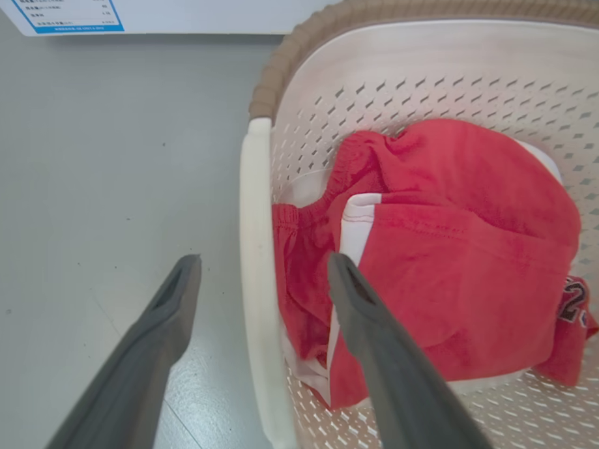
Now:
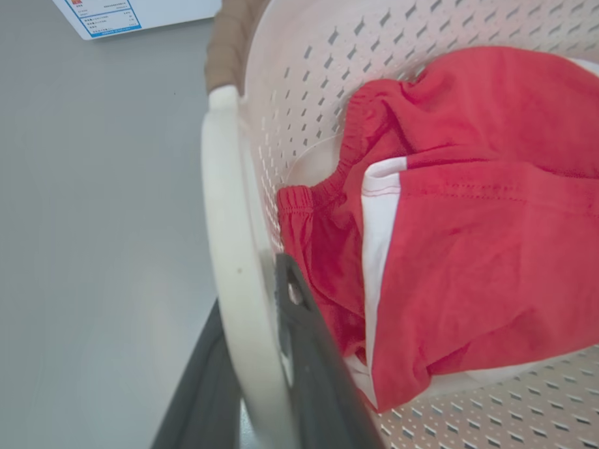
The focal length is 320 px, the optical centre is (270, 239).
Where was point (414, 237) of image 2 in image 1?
moved
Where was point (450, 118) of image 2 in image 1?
moved
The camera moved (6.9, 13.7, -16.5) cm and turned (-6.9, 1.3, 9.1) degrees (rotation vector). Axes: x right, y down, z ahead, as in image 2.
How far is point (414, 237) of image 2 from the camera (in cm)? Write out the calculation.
Same point in image 1: it moved, so can't triangulate
Depth ≈ 13.8 cm
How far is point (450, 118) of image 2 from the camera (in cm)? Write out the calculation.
Same point in image 1: it moved, so can't triangulate
Depth ≈ 14.4 cm
